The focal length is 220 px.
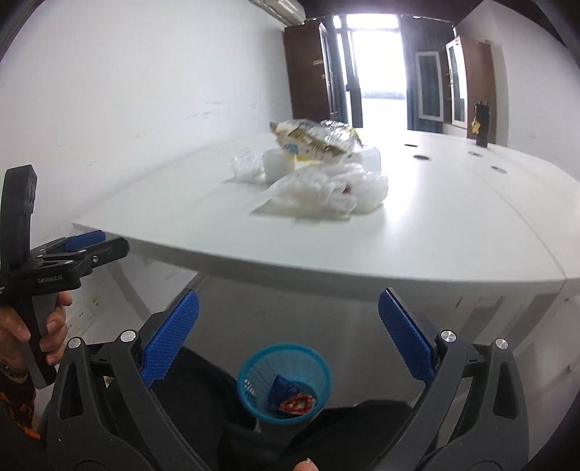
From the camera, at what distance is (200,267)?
0.881 feet

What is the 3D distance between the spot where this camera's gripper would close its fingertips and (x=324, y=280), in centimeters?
8.9

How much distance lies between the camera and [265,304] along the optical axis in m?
1.104

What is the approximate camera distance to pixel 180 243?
0.923ft

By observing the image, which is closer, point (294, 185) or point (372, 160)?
point (294, 185)

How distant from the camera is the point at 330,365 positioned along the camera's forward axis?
76.7 cm

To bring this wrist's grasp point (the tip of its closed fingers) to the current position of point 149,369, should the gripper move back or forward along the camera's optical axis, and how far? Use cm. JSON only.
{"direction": "back", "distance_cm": 7.1}

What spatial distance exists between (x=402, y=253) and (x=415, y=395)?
777mm

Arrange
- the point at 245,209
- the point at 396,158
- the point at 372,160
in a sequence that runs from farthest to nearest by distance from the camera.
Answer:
the point at 396,158 → the point at 372,160 → the point at 245,209

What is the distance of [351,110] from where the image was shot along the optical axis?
307.9 cm

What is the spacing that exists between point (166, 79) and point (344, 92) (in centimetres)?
283.0

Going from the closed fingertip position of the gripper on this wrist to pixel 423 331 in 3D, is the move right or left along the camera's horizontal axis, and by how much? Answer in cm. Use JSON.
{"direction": "right", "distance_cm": 5.3}

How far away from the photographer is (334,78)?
254.9cm

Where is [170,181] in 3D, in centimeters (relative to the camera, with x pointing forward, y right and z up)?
(61.1, -36.7, 15.0)

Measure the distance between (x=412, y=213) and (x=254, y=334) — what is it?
2.963ft

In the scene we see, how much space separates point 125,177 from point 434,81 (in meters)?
3.541

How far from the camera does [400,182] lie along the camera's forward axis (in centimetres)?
38.1

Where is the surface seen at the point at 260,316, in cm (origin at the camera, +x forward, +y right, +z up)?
(104.2, -14.4, -42.5)

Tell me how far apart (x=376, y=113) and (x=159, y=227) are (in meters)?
3.668

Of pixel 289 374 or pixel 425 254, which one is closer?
pixel 425 254

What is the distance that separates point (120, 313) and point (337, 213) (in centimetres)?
102.3

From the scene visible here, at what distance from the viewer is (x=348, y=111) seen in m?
3.061

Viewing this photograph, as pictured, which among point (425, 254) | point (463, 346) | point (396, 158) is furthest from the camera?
point (396, 158)

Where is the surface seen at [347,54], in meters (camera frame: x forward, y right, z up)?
(2.591, 0.909, 2.733)

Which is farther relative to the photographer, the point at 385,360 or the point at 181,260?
the point at 385,360

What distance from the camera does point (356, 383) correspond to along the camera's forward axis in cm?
67.6

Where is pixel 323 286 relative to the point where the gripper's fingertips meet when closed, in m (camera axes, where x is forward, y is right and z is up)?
(0.086, 0.032, -0.019)
